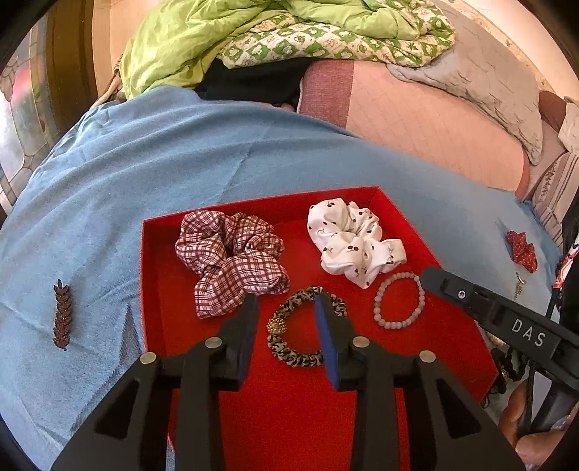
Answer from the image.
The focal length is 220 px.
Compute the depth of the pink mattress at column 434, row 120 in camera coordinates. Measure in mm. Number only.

376

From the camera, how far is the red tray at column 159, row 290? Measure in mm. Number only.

150

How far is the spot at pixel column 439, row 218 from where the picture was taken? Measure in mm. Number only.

273

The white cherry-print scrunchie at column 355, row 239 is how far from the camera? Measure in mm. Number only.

168

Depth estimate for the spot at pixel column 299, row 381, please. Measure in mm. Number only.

129

